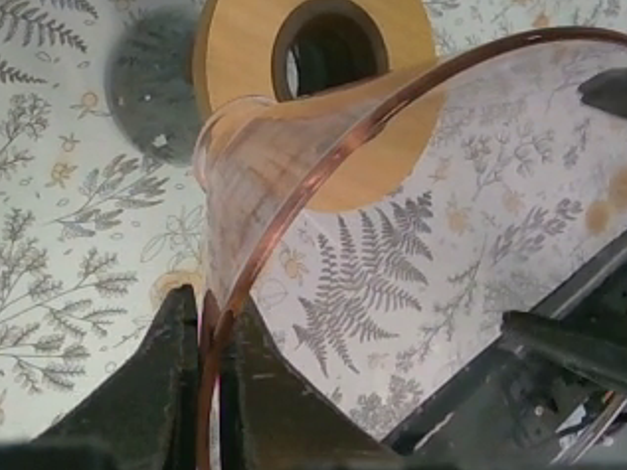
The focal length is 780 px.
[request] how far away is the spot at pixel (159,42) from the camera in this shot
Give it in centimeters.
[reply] 42.1
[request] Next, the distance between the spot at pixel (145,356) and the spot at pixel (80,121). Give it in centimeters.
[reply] 32.6
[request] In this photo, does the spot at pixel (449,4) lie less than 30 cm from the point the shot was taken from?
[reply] No
